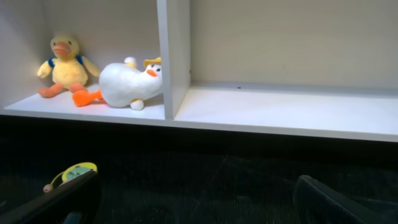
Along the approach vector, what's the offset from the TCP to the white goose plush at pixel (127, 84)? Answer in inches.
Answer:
9.5 inches
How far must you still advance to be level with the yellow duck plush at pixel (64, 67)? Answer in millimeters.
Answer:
329 millimeters
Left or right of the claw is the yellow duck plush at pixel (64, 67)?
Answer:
left
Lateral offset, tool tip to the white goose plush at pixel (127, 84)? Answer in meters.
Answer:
left: 0.120 meters
